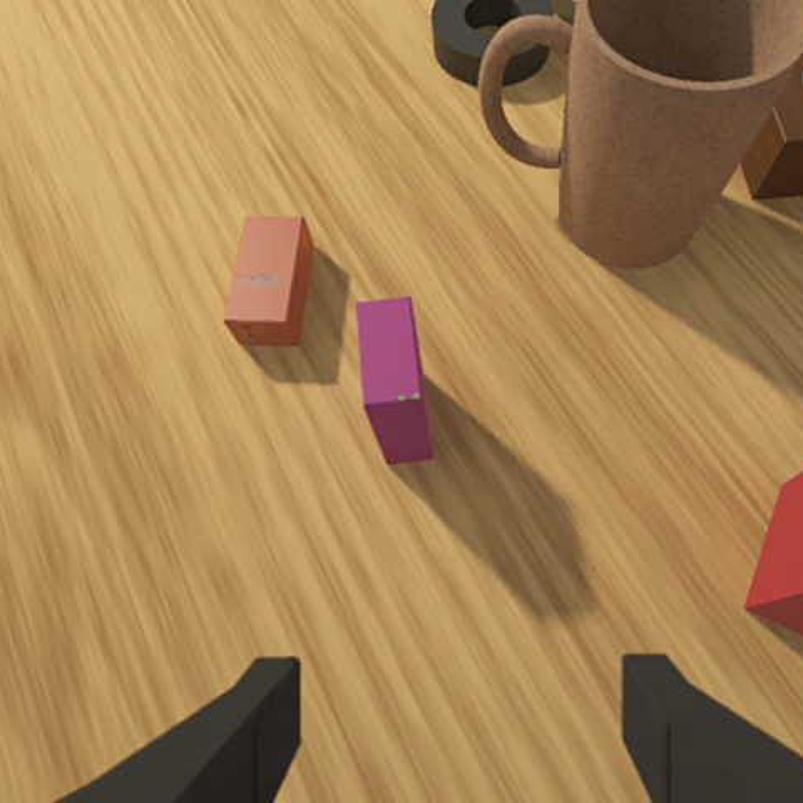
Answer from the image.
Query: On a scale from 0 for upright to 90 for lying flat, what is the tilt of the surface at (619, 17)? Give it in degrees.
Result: 2
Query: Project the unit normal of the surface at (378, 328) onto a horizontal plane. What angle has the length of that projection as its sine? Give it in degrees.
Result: 0
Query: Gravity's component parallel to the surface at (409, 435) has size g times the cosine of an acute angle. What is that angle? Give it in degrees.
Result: 0
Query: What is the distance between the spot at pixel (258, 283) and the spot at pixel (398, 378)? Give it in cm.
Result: 10.6
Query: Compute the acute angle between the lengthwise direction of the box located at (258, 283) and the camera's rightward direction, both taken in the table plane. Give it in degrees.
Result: 86
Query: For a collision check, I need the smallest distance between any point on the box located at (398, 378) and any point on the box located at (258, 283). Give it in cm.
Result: 4.1
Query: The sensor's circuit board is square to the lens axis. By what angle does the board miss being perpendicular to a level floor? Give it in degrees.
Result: 66
